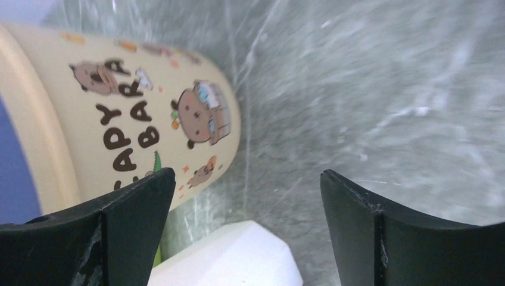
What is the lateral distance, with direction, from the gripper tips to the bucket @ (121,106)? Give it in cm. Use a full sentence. Relative to the jaws, the side-to-side position of the bucket @ (121,106) is 10.1 cm to the left.
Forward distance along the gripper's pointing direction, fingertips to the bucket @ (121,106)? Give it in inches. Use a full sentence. Along the tool axis, the bucket @ (121,106) sits beyond the tool tip by 2.7 in.
